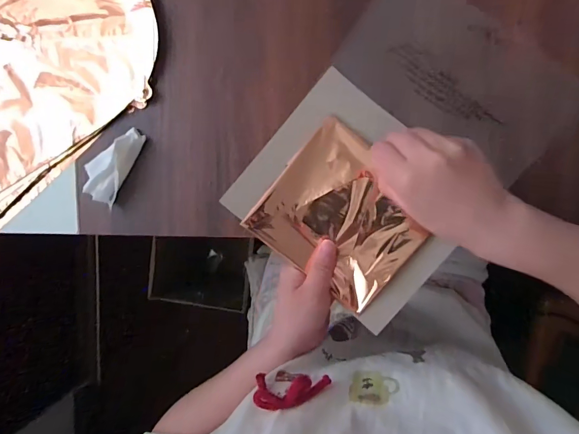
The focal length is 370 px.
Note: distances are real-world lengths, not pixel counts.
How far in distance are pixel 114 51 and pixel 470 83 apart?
1.117 ft

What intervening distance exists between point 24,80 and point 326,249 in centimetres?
35.2

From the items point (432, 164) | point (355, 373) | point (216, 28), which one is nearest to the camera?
point (432, 164)

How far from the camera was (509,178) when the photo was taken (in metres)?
0.332

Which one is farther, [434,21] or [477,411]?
[434,21]

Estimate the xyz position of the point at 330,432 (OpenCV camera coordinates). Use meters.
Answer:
(0.030, 0.155, 0.270)

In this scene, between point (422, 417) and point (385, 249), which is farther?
point (385, 249)

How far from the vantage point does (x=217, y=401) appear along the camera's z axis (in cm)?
37.8

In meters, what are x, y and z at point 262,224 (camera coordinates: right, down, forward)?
(-0.025, 0.007, 0.346)

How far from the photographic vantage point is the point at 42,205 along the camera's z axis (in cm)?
41.0

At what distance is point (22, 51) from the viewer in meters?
0.387

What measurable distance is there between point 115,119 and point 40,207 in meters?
0.132

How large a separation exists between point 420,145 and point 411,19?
0.468ft

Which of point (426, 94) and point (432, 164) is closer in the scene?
point (432, 164)

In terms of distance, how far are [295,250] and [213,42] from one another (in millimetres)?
212

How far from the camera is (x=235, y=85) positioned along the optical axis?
364mm

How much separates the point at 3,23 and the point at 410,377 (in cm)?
51.8

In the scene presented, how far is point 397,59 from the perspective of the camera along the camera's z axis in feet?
1.129

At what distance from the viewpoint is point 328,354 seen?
1.255 feet

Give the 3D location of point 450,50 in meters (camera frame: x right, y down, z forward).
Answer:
(0.145, -0.150, 0.337)

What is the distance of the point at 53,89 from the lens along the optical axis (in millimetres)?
388

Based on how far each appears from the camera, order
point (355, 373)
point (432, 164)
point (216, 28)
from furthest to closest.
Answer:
1. point (216, 28)
2. point (355, 373)
3. point (432, 164)

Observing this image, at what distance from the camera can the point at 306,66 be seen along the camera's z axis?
13.95 inches
